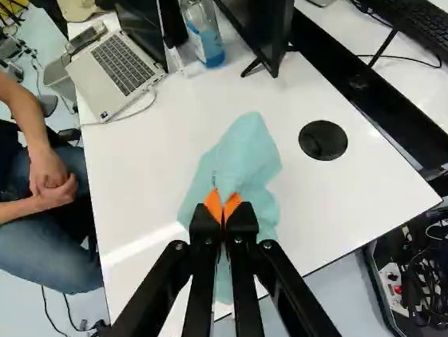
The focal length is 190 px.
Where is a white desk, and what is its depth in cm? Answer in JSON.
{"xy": [146, 148], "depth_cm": 45.2}
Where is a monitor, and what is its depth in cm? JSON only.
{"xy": [258, 5], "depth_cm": 33.9}
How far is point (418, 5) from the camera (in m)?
0.431
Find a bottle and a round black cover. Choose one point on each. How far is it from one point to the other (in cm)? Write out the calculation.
Bottle: pixel (208, 44), depth ≈ 44.8 cm
Round black cover: pixel (323, 141), depth ≈ 38.3 cm
Gap in the image plane ≈ 33.5 cm
Depth gap = 44.8 − 38.3 = 6.5 cm
Straight-line distance = √(gap in the image plane² + depth gap²) = √(33.5² + 6.5²) = 34.1 cm
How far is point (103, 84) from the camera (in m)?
0.544
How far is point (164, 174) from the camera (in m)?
0.418
